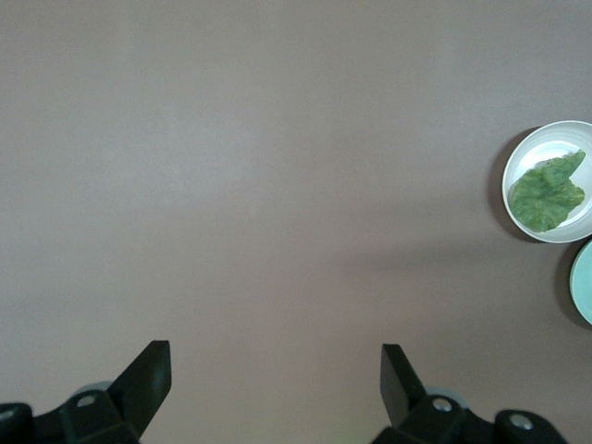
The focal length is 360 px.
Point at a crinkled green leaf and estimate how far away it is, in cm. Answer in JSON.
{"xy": [543, 196], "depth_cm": 59.8}
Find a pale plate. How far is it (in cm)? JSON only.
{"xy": [558, 139], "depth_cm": 58.6}
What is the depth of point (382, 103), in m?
0.592
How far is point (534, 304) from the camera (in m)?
0.633
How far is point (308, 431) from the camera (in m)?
0.672
